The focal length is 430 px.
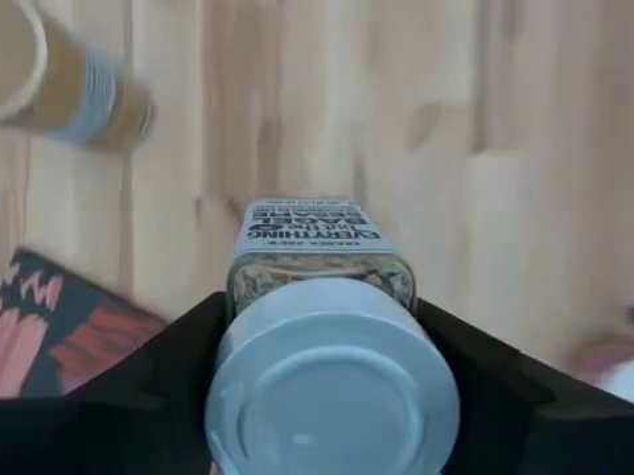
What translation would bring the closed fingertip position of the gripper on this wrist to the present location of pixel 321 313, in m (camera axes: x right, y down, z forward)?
(0.000, -0.007, -0.039)

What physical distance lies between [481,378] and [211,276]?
23.7 centimetres

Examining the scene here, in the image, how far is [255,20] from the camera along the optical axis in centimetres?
27.7

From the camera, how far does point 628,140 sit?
273 mm

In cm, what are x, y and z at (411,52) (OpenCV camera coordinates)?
(5.8, -11.6, 27.5)

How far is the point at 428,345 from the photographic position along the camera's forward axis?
7.4cm

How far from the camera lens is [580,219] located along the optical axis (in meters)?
0.276

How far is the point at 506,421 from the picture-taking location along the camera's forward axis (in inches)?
2.63

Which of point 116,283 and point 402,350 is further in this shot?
point 116,283

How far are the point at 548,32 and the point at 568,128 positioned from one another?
5.9 cm

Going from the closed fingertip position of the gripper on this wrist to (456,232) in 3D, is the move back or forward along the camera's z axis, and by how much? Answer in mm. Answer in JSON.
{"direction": "forward", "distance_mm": 170}

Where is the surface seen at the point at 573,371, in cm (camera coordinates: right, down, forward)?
(15.5, 8.1, 27.2)

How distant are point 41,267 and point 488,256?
0.995 feet

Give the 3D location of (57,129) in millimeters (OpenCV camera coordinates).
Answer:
(-131, -54, 204)

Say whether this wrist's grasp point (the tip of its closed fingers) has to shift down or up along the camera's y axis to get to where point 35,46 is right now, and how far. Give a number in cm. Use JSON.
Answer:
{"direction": "up", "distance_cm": 10.2}

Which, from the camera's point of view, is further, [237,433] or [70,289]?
[70,289]

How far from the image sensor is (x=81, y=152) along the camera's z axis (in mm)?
286

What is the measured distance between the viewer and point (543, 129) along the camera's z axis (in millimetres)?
274

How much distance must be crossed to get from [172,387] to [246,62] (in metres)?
0.260

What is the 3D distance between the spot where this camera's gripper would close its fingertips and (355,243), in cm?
2.0

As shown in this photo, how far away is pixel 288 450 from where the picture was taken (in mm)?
73

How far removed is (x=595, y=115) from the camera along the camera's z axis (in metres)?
0.273

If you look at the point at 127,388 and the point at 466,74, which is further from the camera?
the point at 466,74

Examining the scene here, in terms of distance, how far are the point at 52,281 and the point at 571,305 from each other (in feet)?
1.134

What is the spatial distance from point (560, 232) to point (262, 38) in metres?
0.225
